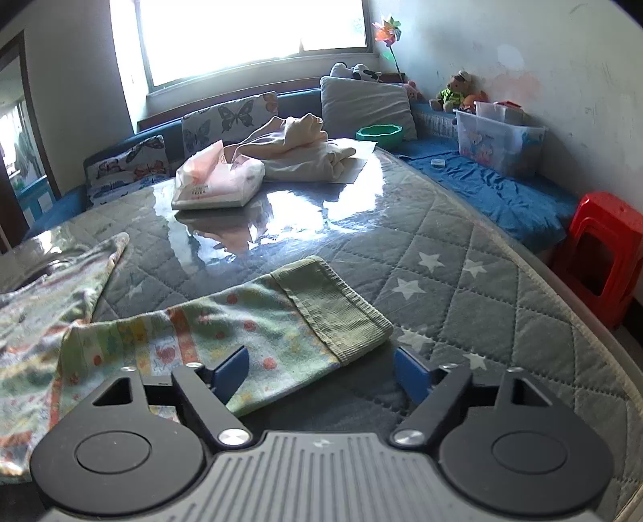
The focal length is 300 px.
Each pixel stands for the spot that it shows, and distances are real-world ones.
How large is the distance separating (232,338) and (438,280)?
15.7 cm

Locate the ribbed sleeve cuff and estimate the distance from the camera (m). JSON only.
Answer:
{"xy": [338, 309], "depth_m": 0.197}

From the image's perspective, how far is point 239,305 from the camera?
211 millimetres

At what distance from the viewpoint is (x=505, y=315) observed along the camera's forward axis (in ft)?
0.592

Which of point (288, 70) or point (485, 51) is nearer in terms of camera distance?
point (485, 51)

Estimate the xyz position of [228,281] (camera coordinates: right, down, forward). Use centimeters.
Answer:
(-7.9, 0.3, 24.5)

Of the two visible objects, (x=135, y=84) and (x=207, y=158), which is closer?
(x=207, y=158)

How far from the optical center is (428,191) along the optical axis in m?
0.345

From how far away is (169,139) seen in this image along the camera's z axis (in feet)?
5.114

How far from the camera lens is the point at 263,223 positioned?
0.320 metres

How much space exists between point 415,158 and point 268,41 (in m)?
1.939

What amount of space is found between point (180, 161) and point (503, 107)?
1828 mm

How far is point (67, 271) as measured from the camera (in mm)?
309

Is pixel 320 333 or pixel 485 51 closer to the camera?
pixel 320 333

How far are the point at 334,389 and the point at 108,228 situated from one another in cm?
46.0

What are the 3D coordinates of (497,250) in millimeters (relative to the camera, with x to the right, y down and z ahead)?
(159, -24, 237)

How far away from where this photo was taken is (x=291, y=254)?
10.42 inches

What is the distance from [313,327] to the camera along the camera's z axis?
0.614ft
